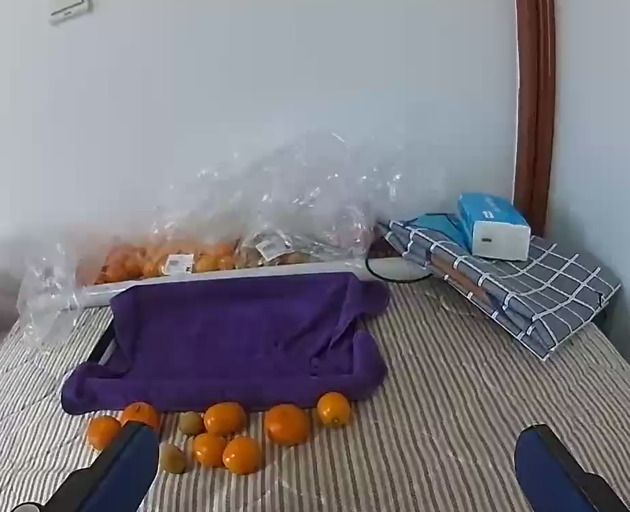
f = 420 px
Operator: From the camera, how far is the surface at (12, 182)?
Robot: Roughly 68.0 centimeters.
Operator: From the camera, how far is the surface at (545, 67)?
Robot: Roughly 62.6 centimeters.
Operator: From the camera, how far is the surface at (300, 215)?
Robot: Roughly 66.3 centimeters.
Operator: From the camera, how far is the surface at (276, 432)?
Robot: Roughly 36.2 centimeters.
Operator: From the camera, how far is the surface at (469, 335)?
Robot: Roughly 49.1 centimeters.
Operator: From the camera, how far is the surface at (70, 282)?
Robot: Roughly 58.2 centimeters.
